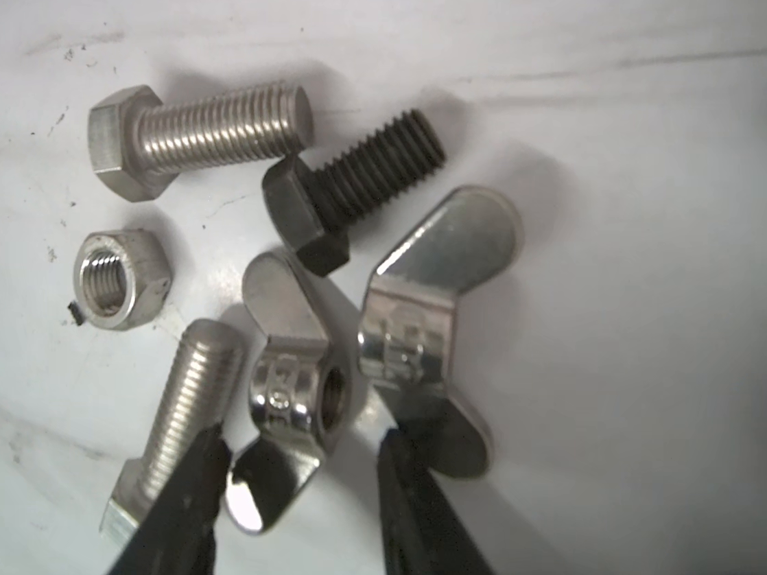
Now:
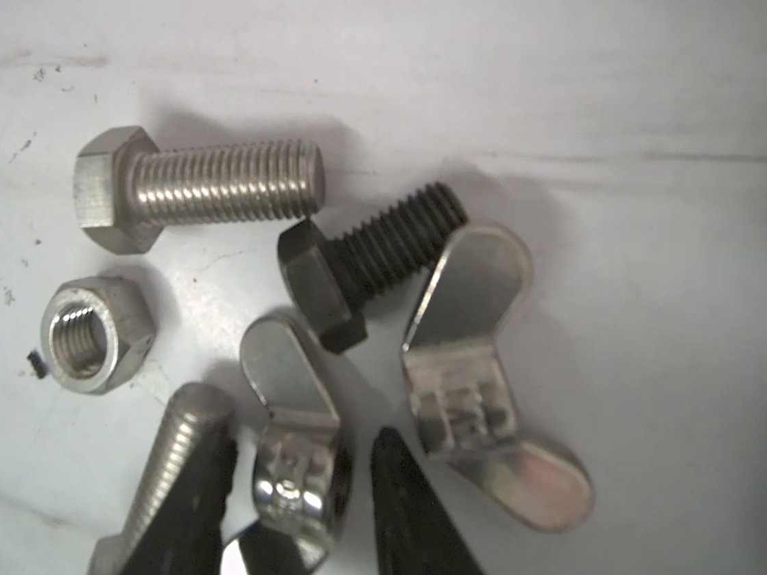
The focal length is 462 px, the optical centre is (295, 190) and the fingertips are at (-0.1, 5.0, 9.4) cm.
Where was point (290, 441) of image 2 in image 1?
[283, 360]
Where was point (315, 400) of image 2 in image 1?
[307, 325]
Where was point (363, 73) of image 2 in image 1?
[343, 17]
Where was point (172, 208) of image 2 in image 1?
[174, 155]
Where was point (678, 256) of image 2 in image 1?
[657, 162]
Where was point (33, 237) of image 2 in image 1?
[69, 199]
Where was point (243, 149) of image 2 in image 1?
[232, 94]
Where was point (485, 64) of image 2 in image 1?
out of view
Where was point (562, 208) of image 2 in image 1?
[538, 124]
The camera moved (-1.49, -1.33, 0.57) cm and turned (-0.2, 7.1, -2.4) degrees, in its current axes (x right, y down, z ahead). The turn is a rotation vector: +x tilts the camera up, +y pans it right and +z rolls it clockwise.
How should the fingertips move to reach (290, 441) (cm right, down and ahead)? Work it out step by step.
In image 1: (283, 360)
Lens distortion: small
Corrected for the turn = (283, 360) rotated by (0.2, -7.1, 2.4) degrees = (218, 358)
Disparity in y = 358 − 441 = -83 px
Pixels from centre = 358 − 190 = 168 px
Depth = (focal length × move down − pixels from centre × move ahead) ÷ disparity = (462 × (-1.33) − 168 × 0.57) ÷ (-83) = (-614.46 − 95.76) ÷ (-83) = -710.22 ÷ (-83) = 8.6 cm
Right of the camera ≈ -0.1 cm
Down from the camera ≈ 4.4 cm
From the fingertips = (right, down, depth) − fingertips = (-0.1, 4.4, 8.6) − (-0.1, 5.0, 9.4) = (0.0, -0.6, -0.8) cm
Is that point where the fingertips would close? maybe
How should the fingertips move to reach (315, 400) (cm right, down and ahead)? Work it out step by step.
In image 1: (307, 325)
Lens distortion: small
Corrected for the turn = (307, 325) rotated by (0.2, -7.1, 2.4) degrees = (244, 323)
Disparity in y = 323 − 400 = -77 px
Pixels from centre = 323 − 190 = 133 px
Depth = (focal length × move down − pixels from centre × move ahead) ÷ disparity = (462 × (-1.33) − 133 × 0.57) ÷ (-77) = (-614.46 − 75.81) ÷ (-77) = -690.27 ÷ (-77) = 9.0 cm
Right of the camera ≈ 0.4 cm
Down from the camera ≈ 3.8 cm
From the fingertips = (right, down, depth) − fingertips = (0.4, 3.8, 9.0) − (-0.1, 5.0, 9.4) = (0.5, -1.2, -0.4) cm
Is that point where the fingertips would close? maybe
